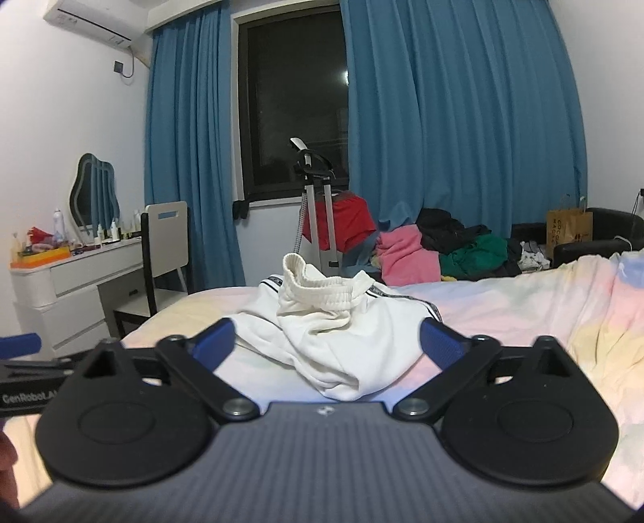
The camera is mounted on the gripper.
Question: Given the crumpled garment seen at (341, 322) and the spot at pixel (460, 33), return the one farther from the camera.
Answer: spot at pixel (460, 33)

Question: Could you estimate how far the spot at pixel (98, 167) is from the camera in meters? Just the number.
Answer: 1.40

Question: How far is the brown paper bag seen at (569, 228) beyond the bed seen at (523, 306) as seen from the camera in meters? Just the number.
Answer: 0.69

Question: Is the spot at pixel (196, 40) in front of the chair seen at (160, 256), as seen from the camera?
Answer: No.

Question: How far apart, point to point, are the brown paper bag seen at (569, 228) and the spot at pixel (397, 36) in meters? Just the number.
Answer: 1.53

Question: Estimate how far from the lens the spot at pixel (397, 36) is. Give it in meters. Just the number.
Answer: 1.49

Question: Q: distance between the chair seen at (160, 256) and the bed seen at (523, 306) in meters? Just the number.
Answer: 1.47

